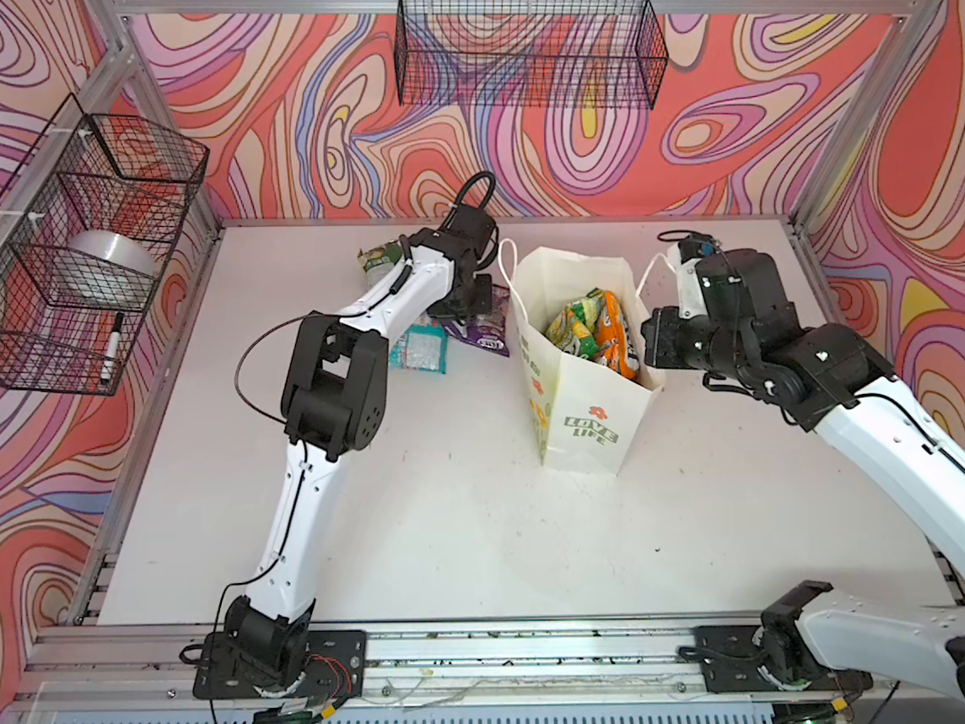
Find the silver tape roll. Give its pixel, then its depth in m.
(115, 253), 0.747 m
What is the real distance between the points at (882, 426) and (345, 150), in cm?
95.4
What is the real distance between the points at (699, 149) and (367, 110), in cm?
61.9
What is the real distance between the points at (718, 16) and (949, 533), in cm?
82.5
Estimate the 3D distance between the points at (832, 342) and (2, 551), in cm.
91.4
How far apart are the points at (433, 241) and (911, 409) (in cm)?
52.1
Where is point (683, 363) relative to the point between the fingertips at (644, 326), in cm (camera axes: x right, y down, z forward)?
1.7, 3.2, -9.8
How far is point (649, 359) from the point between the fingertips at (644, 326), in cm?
10.7
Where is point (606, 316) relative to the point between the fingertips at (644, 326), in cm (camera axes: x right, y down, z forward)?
-2.4, -0.8, 10.7
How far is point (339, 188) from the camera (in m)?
1.218
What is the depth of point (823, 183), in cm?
119.8
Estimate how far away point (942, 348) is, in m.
0.898
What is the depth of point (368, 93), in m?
1.063
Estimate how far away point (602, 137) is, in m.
1.144
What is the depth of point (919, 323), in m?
0.948
